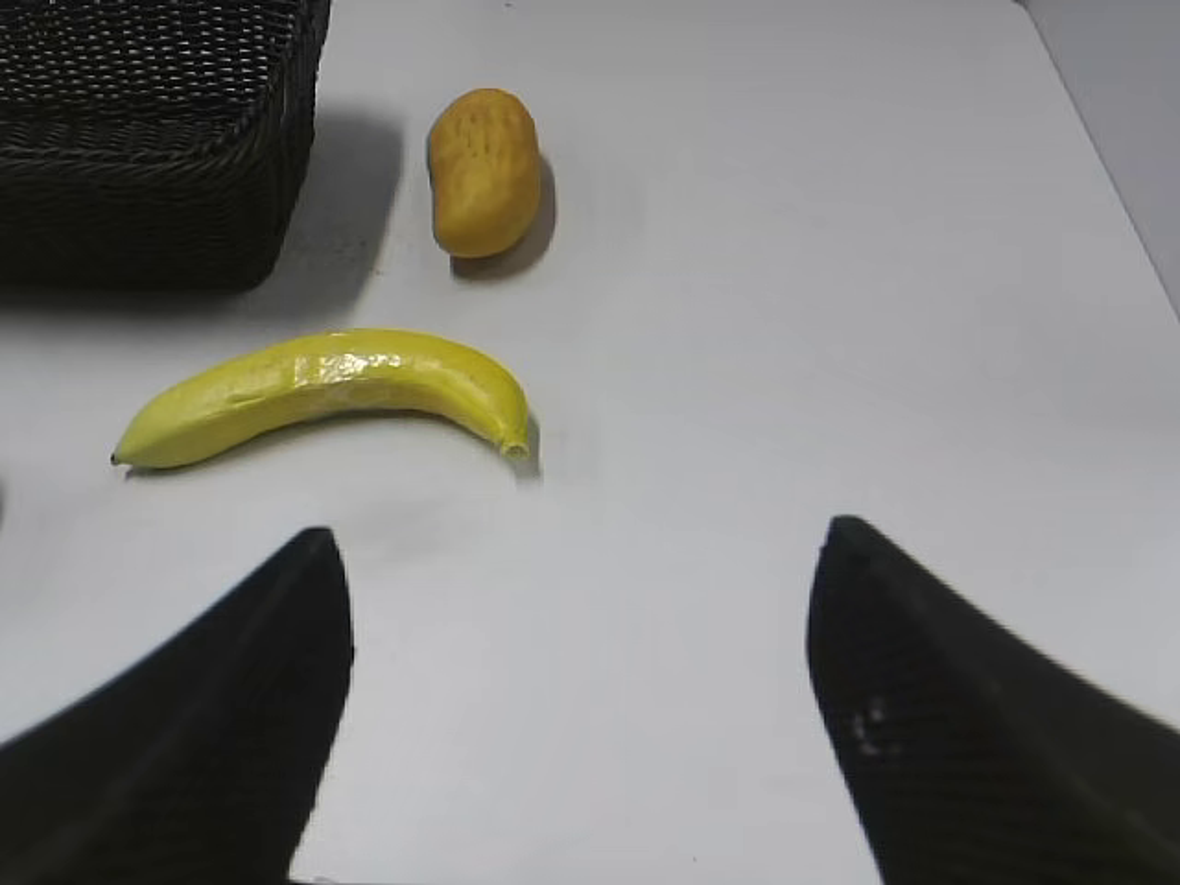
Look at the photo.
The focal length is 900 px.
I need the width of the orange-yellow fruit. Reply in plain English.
The physical width of the orange-yellow fruit comes out to 6.1 cm.
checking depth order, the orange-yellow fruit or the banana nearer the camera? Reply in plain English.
Measured from the camera, the closer of the orange-yellow fruit and the banana is the banana.
